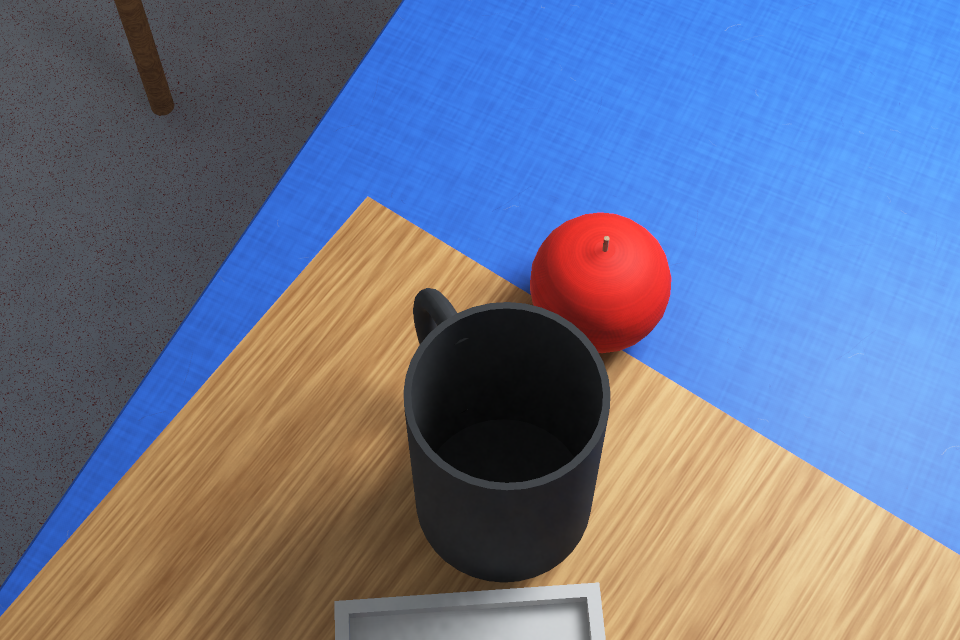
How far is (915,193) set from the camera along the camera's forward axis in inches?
29.42

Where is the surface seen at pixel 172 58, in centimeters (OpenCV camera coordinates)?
(-38.0, -32.3, 178.1)

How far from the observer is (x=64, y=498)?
67.0cm

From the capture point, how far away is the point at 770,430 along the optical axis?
0.69m

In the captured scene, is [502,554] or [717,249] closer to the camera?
[502,554]

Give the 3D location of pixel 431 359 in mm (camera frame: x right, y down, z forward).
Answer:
(-20, 16, 591)

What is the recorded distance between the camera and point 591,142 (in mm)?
763

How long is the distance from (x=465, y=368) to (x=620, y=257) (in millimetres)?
92

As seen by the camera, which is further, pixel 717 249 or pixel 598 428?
pixel 717 249

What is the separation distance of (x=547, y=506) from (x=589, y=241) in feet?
0.47

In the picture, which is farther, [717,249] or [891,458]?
[717,249]

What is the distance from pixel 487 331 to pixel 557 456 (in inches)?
3.91

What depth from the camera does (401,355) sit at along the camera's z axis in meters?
0.70

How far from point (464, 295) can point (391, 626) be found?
17.2cm

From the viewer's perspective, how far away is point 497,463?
673 mm

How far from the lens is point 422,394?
60.4 cm

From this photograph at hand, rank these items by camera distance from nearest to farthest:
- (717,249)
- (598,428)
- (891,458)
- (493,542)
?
(598,428) → (493,542) → (891,458) → (717,249)

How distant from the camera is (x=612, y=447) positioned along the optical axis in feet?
2.23

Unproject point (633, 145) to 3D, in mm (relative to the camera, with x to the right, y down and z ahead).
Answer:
(81, -92, 762)

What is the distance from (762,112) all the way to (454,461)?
26.0cm

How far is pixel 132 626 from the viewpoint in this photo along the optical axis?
25.24 inches

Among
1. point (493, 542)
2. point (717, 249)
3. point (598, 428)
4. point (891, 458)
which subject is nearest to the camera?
point (598, 428)

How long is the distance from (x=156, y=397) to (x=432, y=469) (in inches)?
7.50
